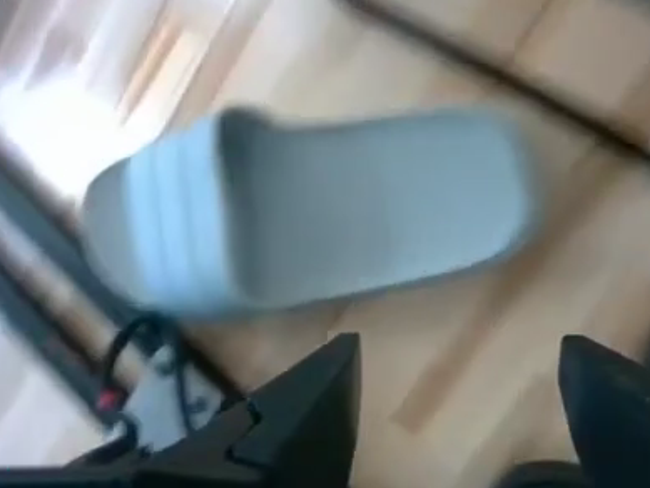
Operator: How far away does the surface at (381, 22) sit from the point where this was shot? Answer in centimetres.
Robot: 29.1
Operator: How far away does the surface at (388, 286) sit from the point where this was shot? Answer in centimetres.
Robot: 26.5
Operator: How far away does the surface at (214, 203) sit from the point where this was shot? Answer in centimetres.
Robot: 26.7
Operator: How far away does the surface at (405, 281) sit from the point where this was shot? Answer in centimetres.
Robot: 26.0
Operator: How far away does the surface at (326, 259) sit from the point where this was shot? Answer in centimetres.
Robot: 28.3
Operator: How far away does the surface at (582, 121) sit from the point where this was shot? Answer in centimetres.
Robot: 24.0
